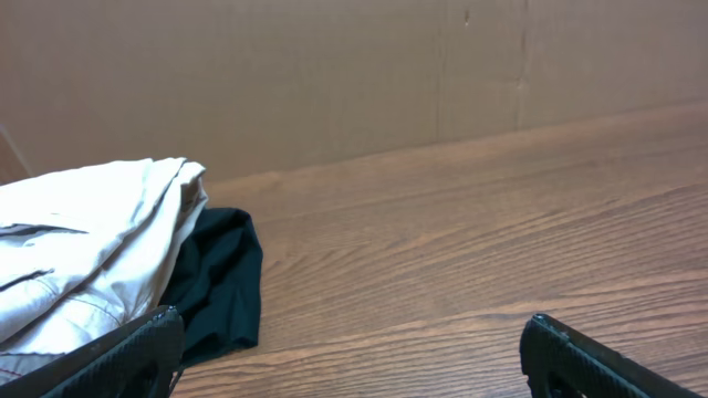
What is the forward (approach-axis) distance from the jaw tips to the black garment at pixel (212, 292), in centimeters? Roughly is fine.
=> approx. 19 centimeters
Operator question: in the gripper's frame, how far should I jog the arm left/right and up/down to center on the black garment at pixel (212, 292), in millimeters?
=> 132 millimeters to the left / 152 millimeters down
